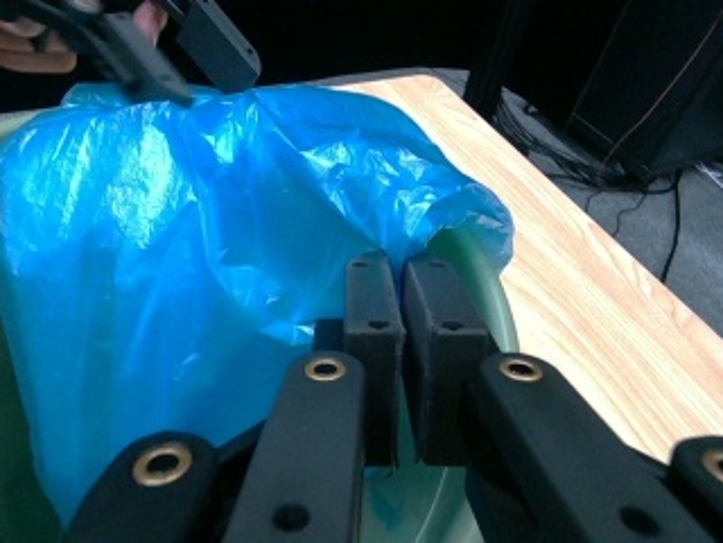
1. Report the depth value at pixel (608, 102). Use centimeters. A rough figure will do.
That's 144 cm.
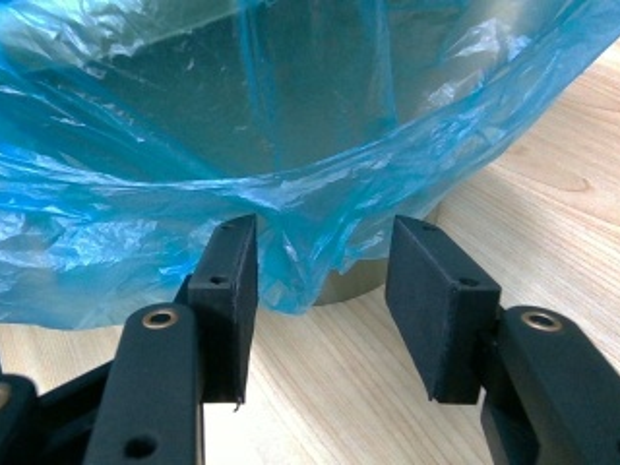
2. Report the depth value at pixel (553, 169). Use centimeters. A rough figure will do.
That's 26 cm.
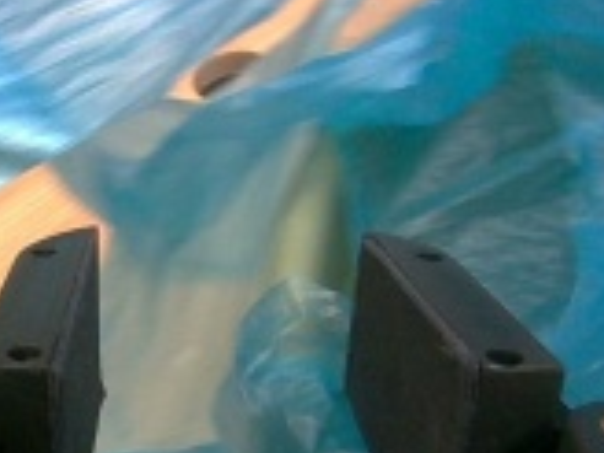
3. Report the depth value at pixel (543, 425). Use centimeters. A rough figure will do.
That's 8 cm.
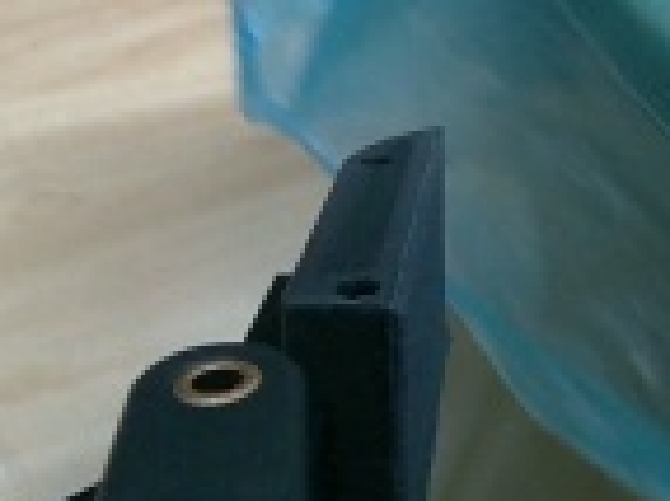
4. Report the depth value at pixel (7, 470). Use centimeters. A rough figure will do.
That's 27 cm.
